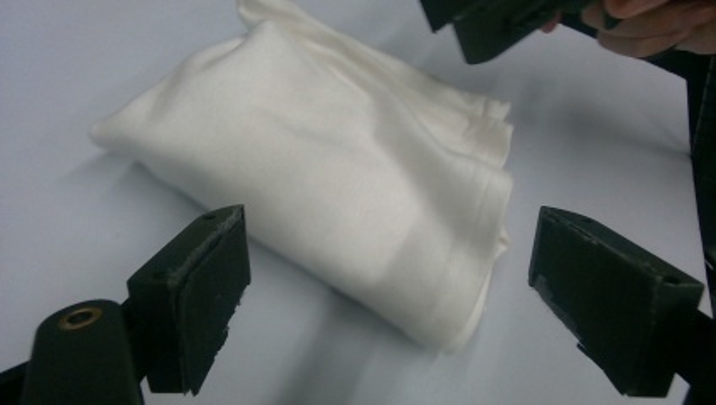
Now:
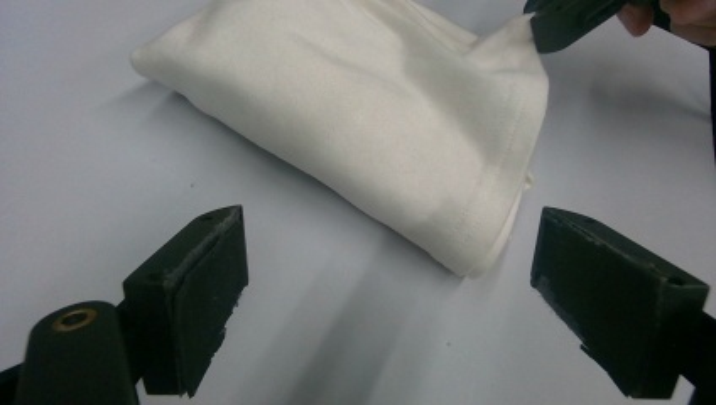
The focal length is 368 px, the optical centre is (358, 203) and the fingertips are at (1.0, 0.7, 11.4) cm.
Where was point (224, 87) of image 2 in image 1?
[185, 165]
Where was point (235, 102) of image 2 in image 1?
[197, 179]
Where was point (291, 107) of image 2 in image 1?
[254, 187]
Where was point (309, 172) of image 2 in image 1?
[277, 249]
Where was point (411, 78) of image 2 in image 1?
[381, 145]
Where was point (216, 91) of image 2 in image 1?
[178, 169]
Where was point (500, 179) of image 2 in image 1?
[470, 256]
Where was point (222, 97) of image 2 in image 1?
[183, 173]
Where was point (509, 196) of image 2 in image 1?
[479, 275]
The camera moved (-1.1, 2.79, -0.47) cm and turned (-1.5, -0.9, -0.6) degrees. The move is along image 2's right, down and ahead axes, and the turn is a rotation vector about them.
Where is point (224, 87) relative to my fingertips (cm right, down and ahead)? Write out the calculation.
In image 1: (185, 165)
Lens distortion: small
Corrected for the turn = (185, 165) rotated by (1.5, 0.9, 0.6) degrees = (192, 154)
Parallax in y = 154 - 87 = 67 px
Pixels from centre = 154 - 203 = -49 px
Depth = (focal length * move down - pixels from centre * move ahead) / parallax = (368 * 2.79 - (-49) * (-0.47)) / 67 = (1026.72 - 23.03) / 67 = 1003.69 / 67 = 15.0 cm
Right of the camera = (x - centre x) * depth / focal length = (224 - 358) * 15.0 / 368 = -5.5 cm
Down from the camera = (y - centre y) * depth / focal length = (87 - 203) * 15.0 / 368 = -4.7 cm
From the fingertips = (right, down, depth) - fingertips = (-5.5, -4.7, 15.0) - (1.0, 0.7, 11.4) = (-6.5, -5.4, 3.6) cm
Between the fingers? no
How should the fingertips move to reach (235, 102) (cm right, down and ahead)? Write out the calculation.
In image 1: (197, 179)
Lens distortion: small
Corrected for the turn = (197, 179) rotated by (1.5, 0.9, 0.6) degrees = (204, 168)
Parallax in y = 168 - 102 = 66 px
Pixels from centre = 168 - 203 = -35 px
Depth = (focal length * move down - pixels from centre * move ahead) / parallax = (368 * 2.79 - (-35) * (-0.47)) / 66 = (1026.72 - 16.45) / 66 = 1010.27 / 66 = 15.3 cm
Right of the camera = (x - centre x) * depth / focal length = (235 - 358) * 15.3 / 368 = -5.1 cm
Down from the camera = (y - centre y) * depth / focal length = (102 - 203) * 15.3 / 368 = -4.2 cm
From the fingertips = (right, down, depth) - fingertips = (-5.1, -4.2, 15.3) - (1.0, 0.7, 11.4) = (-6.1, -4.9, 3.9) cm
Between the fingers? no
